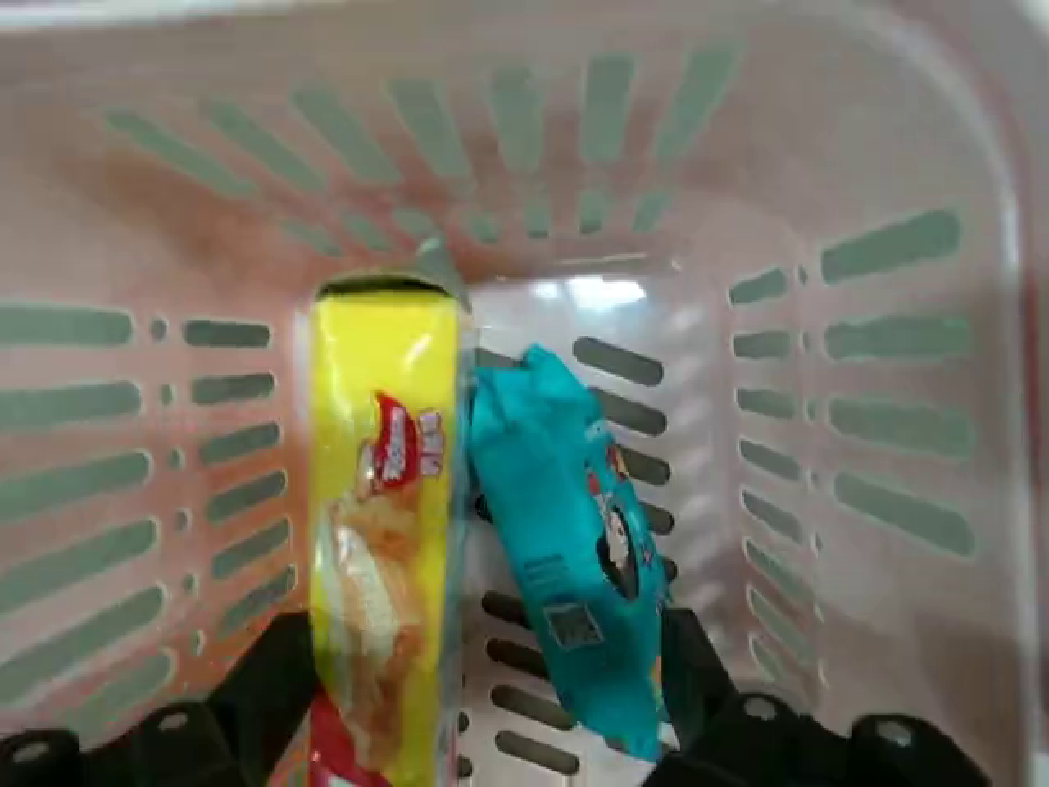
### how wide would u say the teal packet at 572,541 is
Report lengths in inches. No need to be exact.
2 inches

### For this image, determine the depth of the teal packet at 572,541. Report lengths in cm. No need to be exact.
About 19 centimeters from the camera.

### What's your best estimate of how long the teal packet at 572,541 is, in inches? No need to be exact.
Best guess, 5 inches.

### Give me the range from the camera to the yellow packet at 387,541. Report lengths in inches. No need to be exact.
Somewhere near 5 inches.

